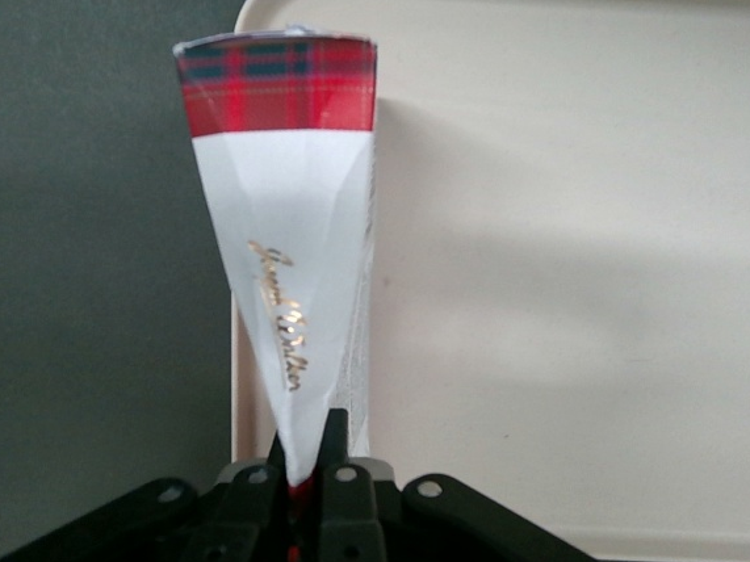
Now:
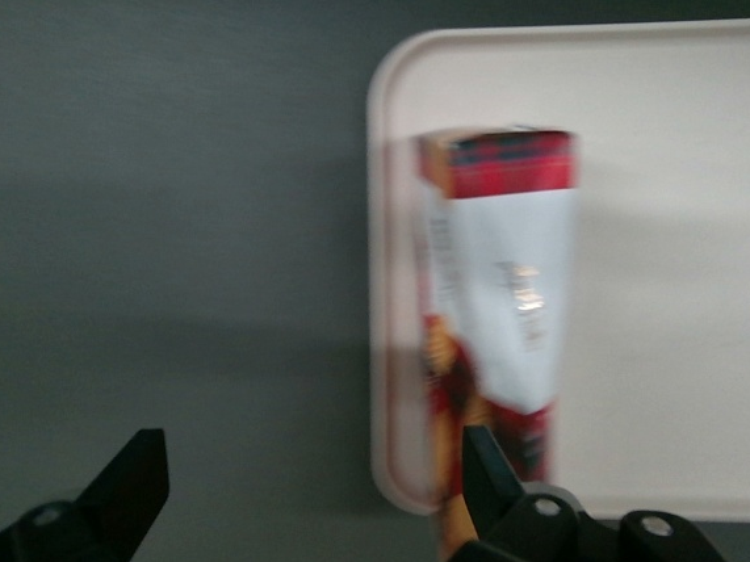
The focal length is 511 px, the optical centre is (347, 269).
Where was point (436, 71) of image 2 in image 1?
[309, 10]
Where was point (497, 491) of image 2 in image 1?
on the gripper
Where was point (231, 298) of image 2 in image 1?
[54, 272]
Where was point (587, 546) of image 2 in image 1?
on the gripper
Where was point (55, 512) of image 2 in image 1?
on the gripper
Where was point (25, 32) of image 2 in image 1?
out of view
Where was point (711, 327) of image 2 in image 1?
[615, 340]
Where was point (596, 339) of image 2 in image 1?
[488, 347]
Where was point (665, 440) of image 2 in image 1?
[561, 468]
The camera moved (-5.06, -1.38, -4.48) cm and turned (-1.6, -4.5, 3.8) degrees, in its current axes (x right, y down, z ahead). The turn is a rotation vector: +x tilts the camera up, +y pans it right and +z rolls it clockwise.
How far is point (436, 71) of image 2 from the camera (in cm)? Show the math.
In image 1: (309, 10)
Lens distortion: small
Without the rotation = (309, 10) rotated by (1.6, 4.5, -3.8) degrees = (331, -5)
Disparity in x = 331 - 436 = -105 px
Pixels from centre = 331 - 347 = -16 px
Depth = (focal length * move right - pixels from centre * move ahead) / disparity = (511 * (-5.06) - (-16) * (-4.48)) / (-105) = (-2585.66 - 71.68) / (-105) = -2657.34 / (-105) = 25.3 cm
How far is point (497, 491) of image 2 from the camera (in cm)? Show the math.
In image 1: it moves with the camera, so can't triangulate
Depth: about 11.3 cm
